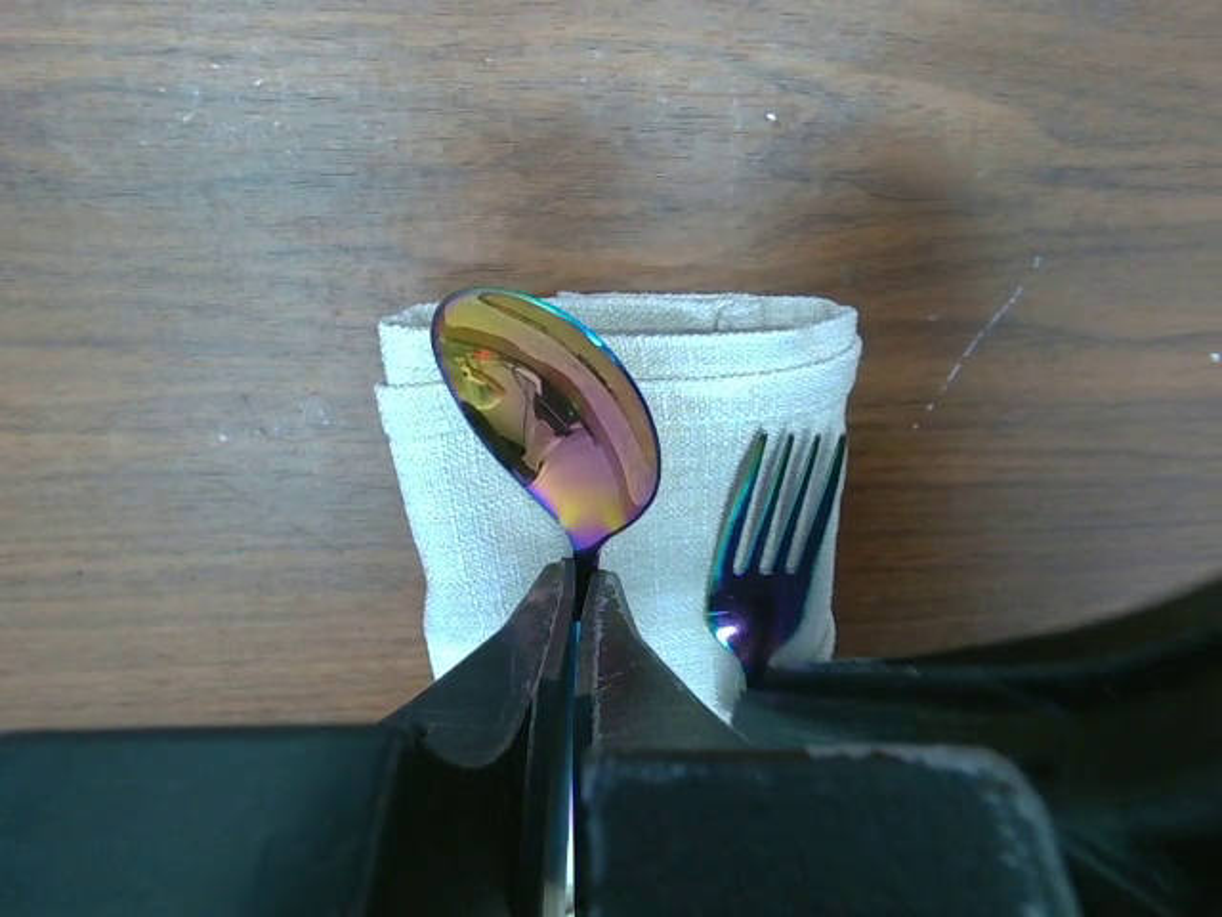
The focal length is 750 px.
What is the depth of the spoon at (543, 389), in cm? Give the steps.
True size ≈ 4.9 cm
Edge pixels: (484, 288), (624, 527)
Apparent size = √((624 - 484)² + (527 - 288)²) = 277 px
Distance = focal length × true size / apparent size = 750 × 4.9 / 277 = 13.3 cm
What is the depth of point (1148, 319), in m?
0.165
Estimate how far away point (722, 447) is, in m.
0.148
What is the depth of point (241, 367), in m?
0.153
